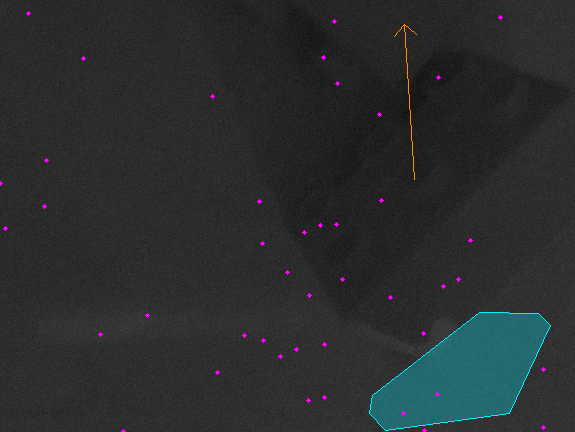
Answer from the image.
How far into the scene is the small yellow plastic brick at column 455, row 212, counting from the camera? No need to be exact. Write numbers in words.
nine centimetres
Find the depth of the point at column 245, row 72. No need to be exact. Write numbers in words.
eleven centimetres
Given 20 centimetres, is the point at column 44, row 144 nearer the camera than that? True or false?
true
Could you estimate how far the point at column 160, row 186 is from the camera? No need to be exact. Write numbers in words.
eleven centimetres
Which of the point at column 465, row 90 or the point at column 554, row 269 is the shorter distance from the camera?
the point at column 465, row 90
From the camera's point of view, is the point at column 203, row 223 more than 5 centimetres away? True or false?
true
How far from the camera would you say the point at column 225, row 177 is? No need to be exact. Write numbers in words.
twelve centimetres
